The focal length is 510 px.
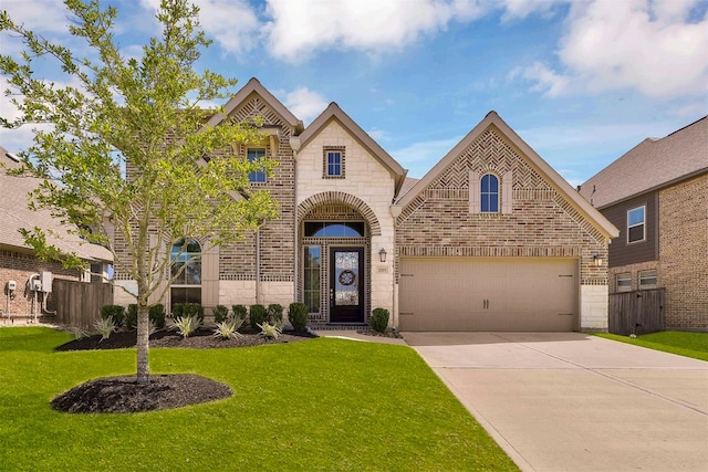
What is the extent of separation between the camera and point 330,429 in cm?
578

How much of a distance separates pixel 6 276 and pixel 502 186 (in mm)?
16213

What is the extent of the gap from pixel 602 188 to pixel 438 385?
20.4 meters

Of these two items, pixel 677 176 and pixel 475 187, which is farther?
pixel 677 176

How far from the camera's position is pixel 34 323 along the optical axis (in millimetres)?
17578

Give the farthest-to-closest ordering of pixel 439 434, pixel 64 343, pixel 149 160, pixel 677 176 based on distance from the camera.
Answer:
pixel 677 176
pixel 64 343
pixel 149 160
pixel 439 434

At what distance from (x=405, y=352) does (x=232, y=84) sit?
255 inches

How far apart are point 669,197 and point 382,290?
40.2 feet

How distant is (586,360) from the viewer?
35.3 ft

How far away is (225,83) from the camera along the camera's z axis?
24.3 feet

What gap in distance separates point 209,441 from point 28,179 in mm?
22962

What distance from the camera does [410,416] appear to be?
20.8ft

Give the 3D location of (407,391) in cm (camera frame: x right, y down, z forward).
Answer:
(78, 227, 748)

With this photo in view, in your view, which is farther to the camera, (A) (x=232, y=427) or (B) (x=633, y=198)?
(B) (x=633, y=198)

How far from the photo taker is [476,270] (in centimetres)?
1551

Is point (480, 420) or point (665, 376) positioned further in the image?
point (665, 376)

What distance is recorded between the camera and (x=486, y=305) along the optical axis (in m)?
15.5

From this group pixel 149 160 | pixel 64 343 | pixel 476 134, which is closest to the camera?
pixel 149 160

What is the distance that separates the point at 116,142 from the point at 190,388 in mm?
3498

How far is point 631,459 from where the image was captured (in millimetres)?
5277

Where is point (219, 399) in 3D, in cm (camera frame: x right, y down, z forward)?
(-176, 214, 672)

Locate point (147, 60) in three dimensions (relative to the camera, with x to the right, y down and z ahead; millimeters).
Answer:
(-2740, -2336, 6832)

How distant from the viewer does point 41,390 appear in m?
7.19
